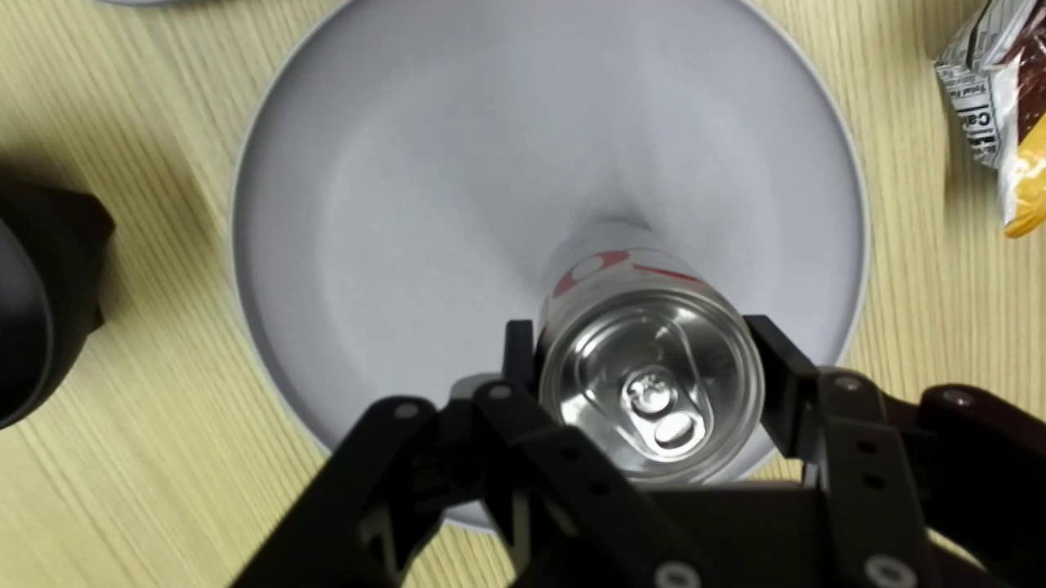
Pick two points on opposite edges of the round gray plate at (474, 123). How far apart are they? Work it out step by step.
Real size ≈ 25.0 cm
Opposite edges: (233, 242), (847, 138)
Apparent size = sqrt((847 - 233)^2 + (242 - 138)^2) = 623 px
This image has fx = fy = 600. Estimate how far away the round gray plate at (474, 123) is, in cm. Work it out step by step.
Depth = focal length * real size / apparent size = 600 * 25.0 / 623 = 24.1 cm
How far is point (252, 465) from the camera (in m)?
0.311
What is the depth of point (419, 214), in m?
0.256
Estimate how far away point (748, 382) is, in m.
0.143
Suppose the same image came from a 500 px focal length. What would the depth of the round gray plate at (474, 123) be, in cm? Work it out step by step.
Depth = focal length * real size / apparent size = 500 * 25.0 / 623 = 20.1 cm
